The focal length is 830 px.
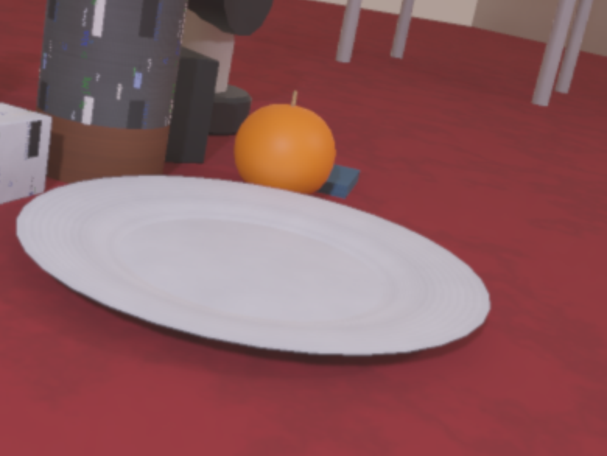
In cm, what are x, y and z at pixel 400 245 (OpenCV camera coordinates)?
(5.6, 1.0, 48.4)

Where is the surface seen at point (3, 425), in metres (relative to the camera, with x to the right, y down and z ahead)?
(-0.094, 0.062, 0.258)

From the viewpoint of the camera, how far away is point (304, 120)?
1.792 feet

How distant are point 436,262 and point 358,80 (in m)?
0.939

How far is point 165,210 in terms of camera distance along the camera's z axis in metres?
0.478

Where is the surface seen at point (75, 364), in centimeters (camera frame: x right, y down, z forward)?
(-8.4, 5.0, 30.3)

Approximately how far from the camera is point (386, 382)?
34.0 centimetres

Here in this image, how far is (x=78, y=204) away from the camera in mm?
441

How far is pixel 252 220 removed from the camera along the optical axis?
498mm

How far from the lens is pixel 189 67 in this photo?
1.947 feet

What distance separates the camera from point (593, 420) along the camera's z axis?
1.129 feet

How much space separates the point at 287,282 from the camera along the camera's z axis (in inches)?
16.28

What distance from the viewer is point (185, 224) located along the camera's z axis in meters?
0.469
